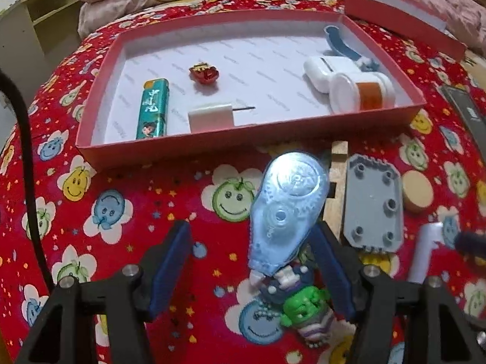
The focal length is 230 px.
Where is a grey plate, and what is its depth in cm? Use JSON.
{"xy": [372, 205], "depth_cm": 13.8}
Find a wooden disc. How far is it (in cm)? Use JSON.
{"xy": [416, 190], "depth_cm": 13.6}
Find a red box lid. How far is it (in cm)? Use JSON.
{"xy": [403, 16], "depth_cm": 29.9}
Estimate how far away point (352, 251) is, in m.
0.085
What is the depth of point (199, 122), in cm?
14.0
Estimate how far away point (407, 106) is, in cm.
15.1
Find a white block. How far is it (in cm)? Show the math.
Location: (211, 119)
Edges: (220, 104), (224, 129)
Size in the image = √((224 − 220)² + (129 − 104)²) = 25 px
Real size ≈ 1.6 cm
Depth = focal length × real size / size in the image = 230 × 1.6 / 25 = 14.7 cm
